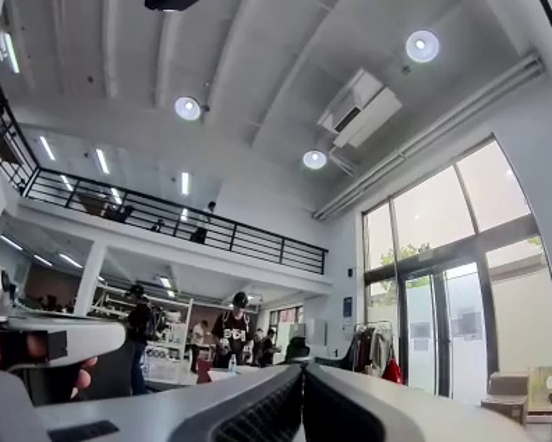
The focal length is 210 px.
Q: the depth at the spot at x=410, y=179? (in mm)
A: I'd say 4177 mm.
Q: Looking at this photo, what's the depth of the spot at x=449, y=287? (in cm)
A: It's roughly 277.1 cm from the lens.
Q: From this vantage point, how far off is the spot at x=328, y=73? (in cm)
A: About 429.1 cm.
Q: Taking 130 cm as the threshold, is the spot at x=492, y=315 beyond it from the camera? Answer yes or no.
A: yes
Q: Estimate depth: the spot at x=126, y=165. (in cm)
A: The depth is 680.6 cm.
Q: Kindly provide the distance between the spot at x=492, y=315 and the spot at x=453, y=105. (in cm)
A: That's roughly 400.8 cm.
